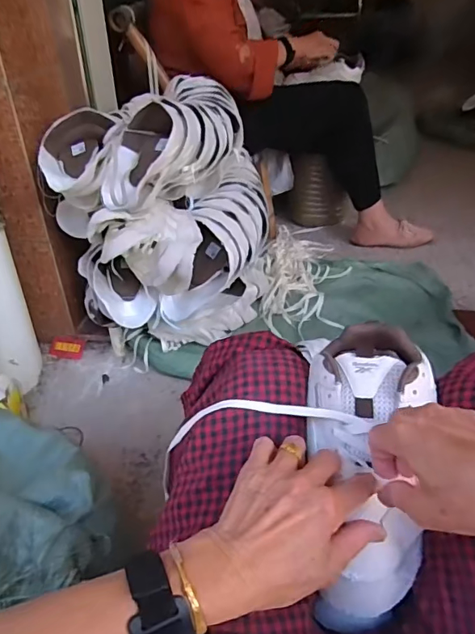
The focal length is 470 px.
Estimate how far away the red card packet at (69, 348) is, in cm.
113.9
